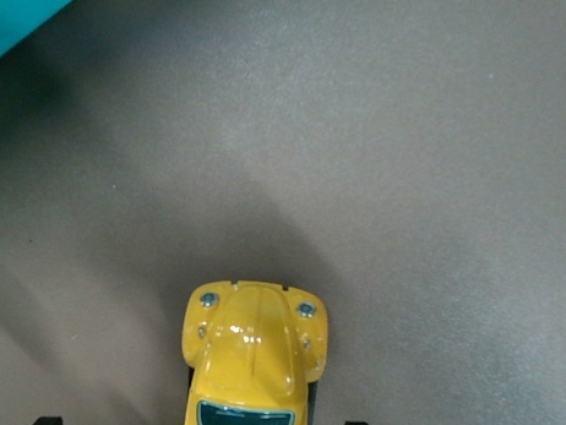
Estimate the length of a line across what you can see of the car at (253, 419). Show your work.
Physical span: about 4.0 cm
Endpoints: (185, 417), (310, 421)
Span in the image = sqrt((310 - 185)^2 + (421 - 417)^2) = 125 px
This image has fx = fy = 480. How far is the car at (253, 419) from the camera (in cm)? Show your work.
Distance from the camera = focal length * physical span / span in the image = 480 * 4.0 / 125 = 15.4 cm
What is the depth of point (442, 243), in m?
0.16
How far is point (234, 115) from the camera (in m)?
0.15
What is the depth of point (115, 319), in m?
0.18
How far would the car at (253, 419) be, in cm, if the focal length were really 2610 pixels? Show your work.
Distance from the camera = focal length * physical span / span in the image = 2610 * 4.0 / 125 = 83.5 cm
